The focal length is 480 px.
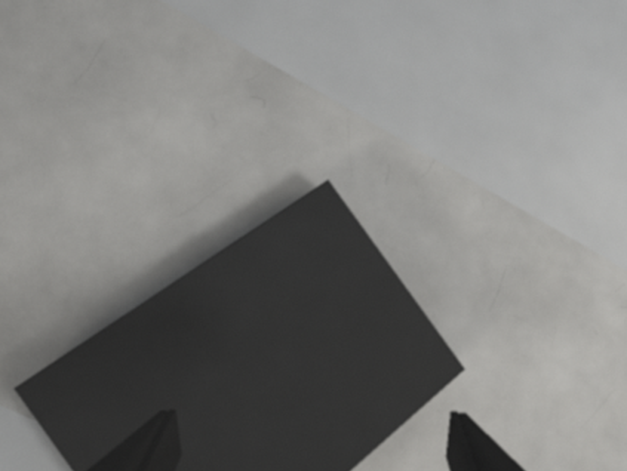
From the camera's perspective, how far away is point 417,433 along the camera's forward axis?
24.5 centimetres

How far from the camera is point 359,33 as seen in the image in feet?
0.93

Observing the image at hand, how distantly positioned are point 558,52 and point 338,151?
166 millimetres

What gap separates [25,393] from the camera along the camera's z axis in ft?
0.66

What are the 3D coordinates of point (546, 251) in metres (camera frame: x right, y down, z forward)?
(0.138, 0.009, 0.277)

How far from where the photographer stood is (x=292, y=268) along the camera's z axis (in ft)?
0.75

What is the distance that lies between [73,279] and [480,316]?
0.21m

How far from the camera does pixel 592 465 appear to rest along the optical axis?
0.26 metres

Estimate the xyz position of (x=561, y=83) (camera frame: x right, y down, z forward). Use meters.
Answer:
(0.159, -0.097, 0.302)

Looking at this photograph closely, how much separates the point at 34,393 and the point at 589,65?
36.0 cm

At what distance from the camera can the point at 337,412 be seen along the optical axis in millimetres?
219

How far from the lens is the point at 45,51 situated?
0.822 ft

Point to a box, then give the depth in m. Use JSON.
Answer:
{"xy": [255, 371], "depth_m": 0.217}

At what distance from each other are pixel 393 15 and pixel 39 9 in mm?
191

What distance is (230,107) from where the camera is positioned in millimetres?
261
